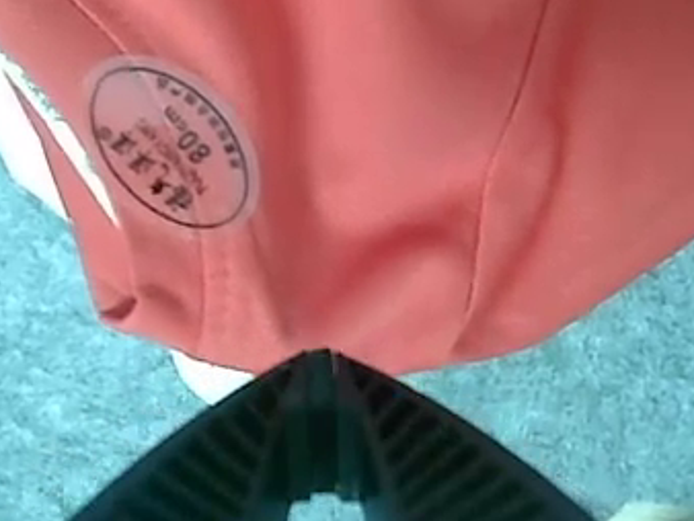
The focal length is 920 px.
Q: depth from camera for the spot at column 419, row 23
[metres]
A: I'd estimate 0.178 metres.
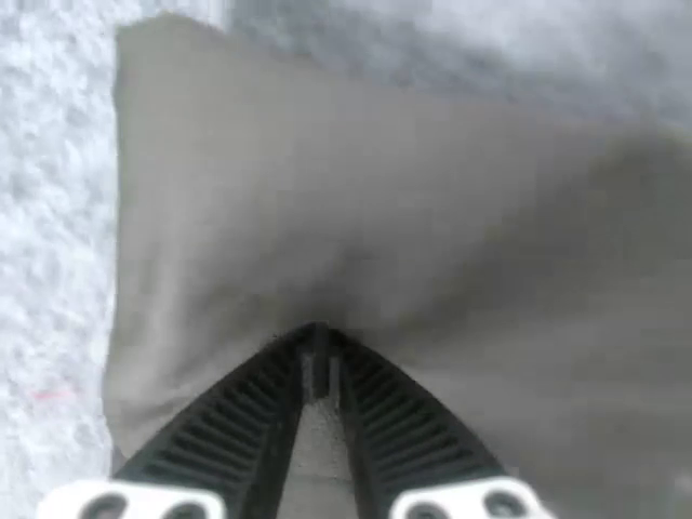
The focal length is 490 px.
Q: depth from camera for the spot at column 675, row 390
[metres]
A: I'd estimate 0.126 metres.
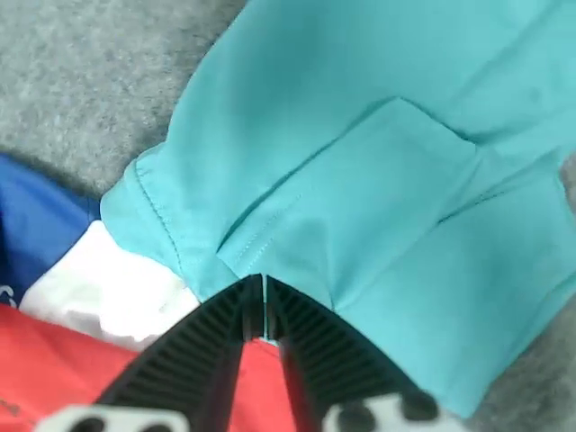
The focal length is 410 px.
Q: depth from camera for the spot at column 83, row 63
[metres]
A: I'd estimate 0.208 metres.
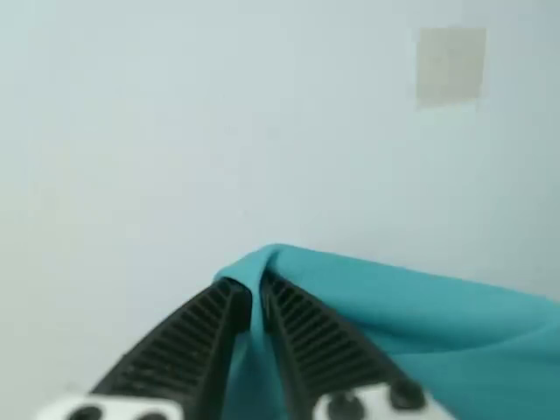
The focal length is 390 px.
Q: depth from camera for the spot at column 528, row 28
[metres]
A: I'd estimate 0.345 metres.
